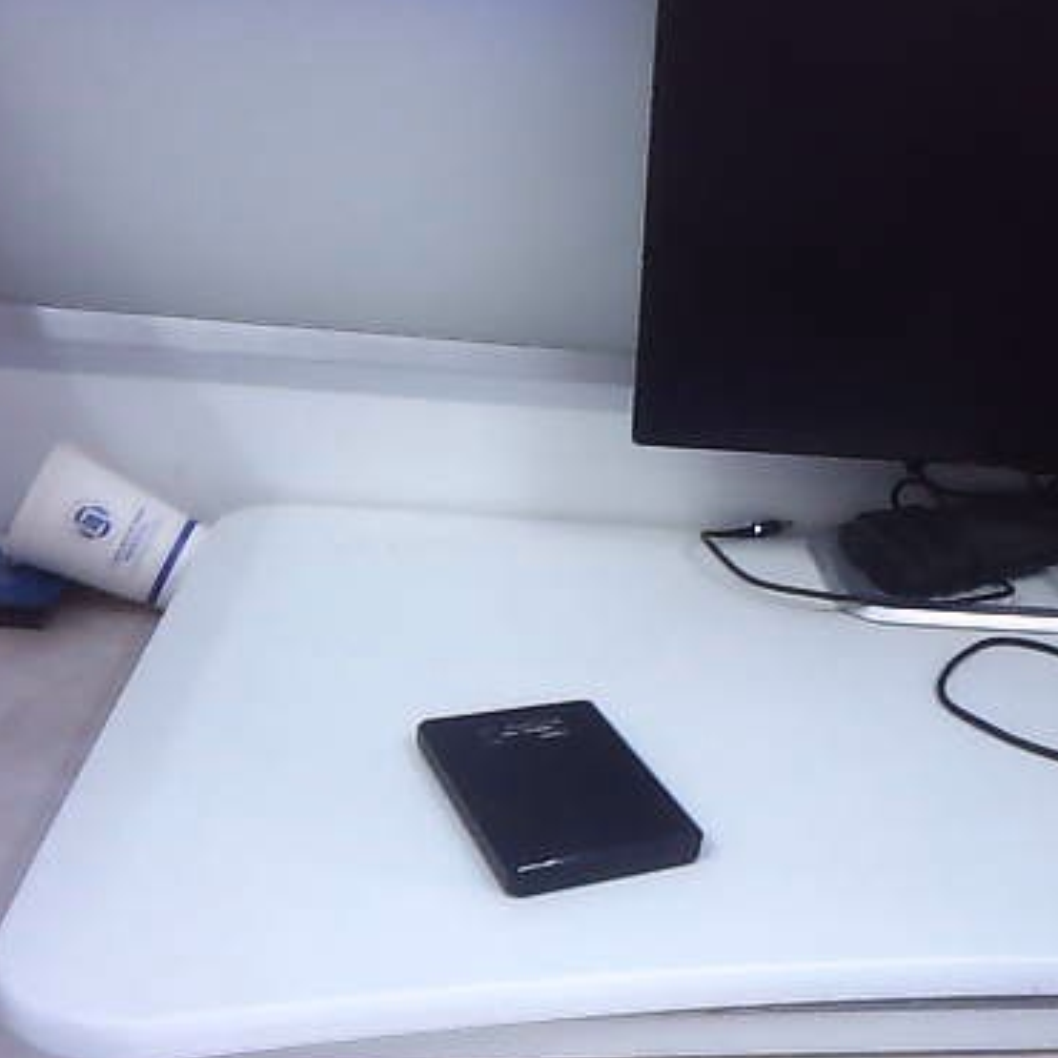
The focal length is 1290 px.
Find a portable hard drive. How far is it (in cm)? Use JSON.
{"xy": [561, 796], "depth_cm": 51.8}
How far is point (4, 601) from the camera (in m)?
0.73
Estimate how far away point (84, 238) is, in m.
0.75
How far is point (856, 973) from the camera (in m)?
0.47
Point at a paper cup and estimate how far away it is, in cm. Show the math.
Pixel: (101, 524)
Edge pixels: (85, 584), (124, 477)
Size in pixels = √((124 - 85)² + (584 - 477)²) = 114 px
Actual size ≈ 6.6 cm
Depth = focal length · actual size / size in pixels = 1290 · 6.6 / 114 = 74.7 cm
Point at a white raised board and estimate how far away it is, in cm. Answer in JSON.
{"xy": [301, 939], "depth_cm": 44.1}
